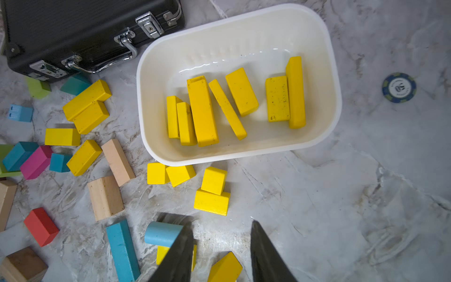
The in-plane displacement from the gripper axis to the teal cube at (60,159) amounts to 0.29 meters to the left and 0.07 meters down.
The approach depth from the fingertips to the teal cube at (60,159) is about 0.18 meters.
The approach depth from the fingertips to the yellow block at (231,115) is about 0.15 meters.
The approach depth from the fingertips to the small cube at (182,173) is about 0.12 meters.
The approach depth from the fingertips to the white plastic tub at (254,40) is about 0.20 meters.
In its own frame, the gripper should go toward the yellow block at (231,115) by 0.01 meters to the right and 0.02 meters up.
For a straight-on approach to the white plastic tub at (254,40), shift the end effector 0.04 meters to the right and 0.11 meters up.
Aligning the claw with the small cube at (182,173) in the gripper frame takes 0.06 meters to the left and 0.06 meters down.
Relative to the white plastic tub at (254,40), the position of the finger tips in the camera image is lower.
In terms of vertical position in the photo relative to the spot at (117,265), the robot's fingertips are further up.
